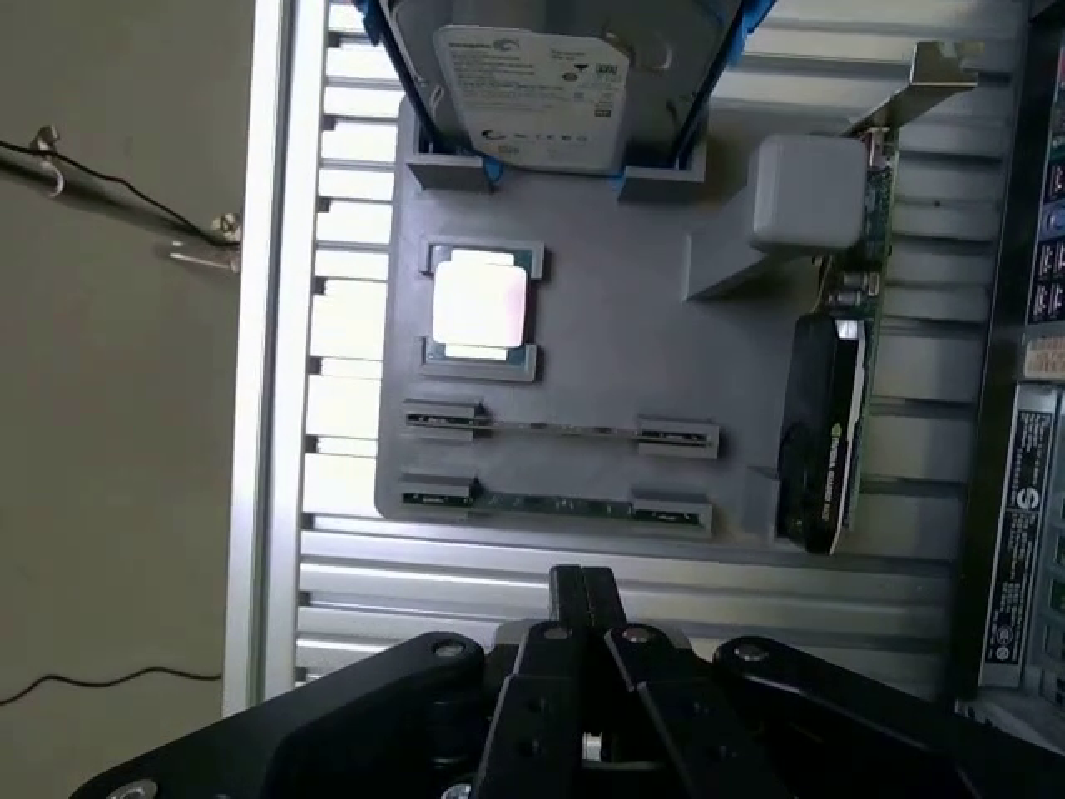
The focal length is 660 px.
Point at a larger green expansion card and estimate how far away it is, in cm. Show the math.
Location: (841, 416)
Edge pixels: (787, 535), (929, 41)
Size in pixels = √((929 − 787)² + (535 − 41)²) = 514 px
True size ≈ 17.9 cm
Distance = focal length × true size / size in pixels = 660 × 17.9 / 514 = 23.0 cm
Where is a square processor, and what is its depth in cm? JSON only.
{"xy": [478, 307], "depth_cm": 30.2}
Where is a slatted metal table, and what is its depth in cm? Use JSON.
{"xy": [333, 360], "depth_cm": 33.2}
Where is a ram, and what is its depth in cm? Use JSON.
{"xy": [556, 498], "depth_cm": 31.5}
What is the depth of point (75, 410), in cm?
119.8
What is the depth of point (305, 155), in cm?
32.5
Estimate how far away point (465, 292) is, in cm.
30.2
